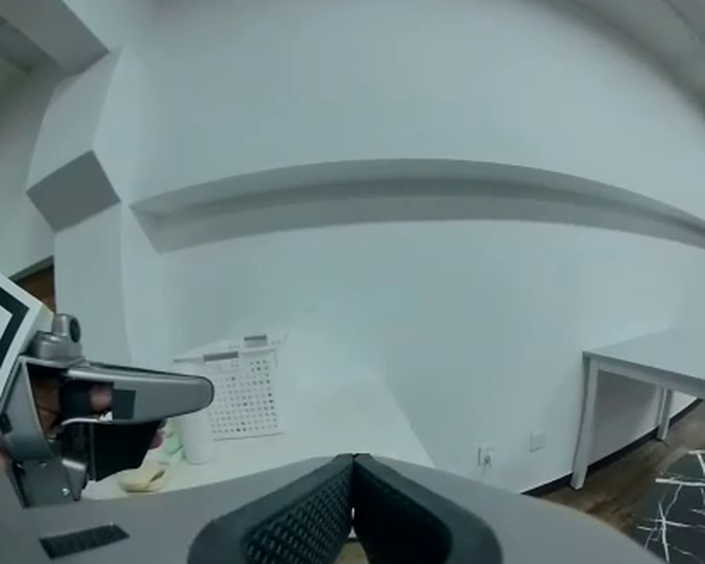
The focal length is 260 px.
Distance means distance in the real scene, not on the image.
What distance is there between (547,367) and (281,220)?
117.3 cm

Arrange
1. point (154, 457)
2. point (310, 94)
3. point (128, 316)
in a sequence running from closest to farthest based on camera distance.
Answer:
point (154, 457) → point (128, 316) → point (310, 94)

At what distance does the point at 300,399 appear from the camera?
72.7cm

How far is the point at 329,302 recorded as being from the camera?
855 millimetres

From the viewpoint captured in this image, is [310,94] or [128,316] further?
[310,94]

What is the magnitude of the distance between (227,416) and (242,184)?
0.683 metres

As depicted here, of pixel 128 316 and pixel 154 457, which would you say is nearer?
pixel 154 457

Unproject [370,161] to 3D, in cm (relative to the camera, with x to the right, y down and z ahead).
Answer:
(5.2, -36.2, 74.8)

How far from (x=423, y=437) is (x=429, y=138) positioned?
3.345 ft

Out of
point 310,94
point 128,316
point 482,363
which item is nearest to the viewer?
point 128,316

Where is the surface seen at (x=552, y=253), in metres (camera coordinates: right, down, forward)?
(0.809, -0.143, 0.899)

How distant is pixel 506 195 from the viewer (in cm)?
90.8

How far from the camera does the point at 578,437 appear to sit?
32.72 inches

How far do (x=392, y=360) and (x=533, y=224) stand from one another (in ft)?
2.554

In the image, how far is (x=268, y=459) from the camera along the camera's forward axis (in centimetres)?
41.9

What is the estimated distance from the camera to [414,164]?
779 mm

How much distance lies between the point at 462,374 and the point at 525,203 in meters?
0.717

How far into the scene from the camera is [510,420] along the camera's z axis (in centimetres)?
83.5

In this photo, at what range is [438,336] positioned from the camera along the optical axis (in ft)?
2.811

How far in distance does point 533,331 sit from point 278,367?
0.941m

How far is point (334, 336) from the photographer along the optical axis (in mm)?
846

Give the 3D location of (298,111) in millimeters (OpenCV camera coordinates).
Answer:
(-166, -537, 746)

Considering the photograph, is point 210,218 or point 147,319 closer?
point 147,319
